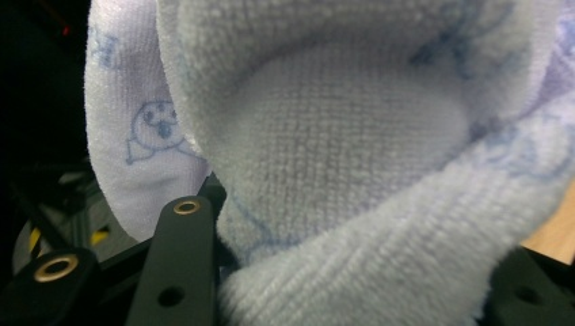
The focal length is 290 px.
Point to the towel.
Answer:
[353, 136]

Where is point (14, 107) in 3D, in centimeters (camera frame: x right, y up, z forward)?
(-97.7, 19.5, 104.7)

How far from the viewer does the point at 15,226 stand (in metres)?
0.989

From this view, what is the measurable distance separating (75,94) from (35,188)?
1.333 feet

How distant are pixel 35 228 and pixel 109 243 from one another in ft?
0.772

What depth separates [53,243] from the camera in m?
1.052

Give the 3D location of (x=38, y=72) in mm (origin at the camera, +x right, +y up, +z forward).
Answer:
(-919, 333, 1081)

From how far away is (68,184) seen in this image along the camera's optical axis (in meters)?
1.209

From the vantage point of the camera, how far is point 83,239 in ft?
3.799

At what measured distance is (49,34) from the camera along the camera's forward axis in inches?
43.23

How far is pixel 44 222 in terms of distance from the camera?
41.34 inches

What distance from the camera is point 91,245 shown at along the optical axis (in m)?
1.140

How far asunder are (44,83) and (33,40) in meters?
0.153

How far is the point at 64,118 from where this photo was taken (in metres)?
1.218
